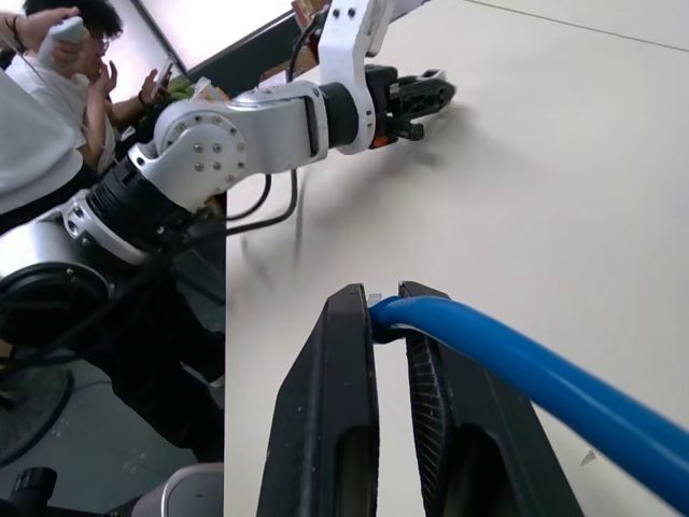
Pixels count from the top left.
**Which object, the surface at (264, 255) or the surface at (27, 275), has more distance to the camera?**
The surface at (264, 255)

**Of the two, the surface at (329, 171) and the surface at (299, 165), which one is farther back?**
The surface at (329, 171)

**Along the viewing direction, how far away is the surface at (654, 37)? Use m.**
0.338 m

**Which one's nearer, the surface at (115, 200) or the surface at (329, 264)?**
The surface at (115, 200)

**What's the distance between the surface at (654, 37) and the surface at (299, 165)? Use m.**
0.303 m

